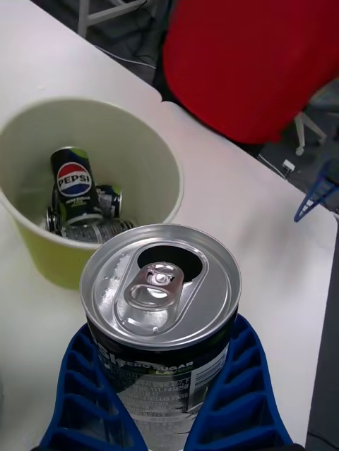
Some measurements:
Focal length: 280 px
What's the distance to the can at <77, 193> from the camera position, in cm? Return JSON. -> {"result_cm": 36}
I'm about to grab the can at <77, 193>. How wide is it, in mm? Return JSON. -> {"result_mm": 47}
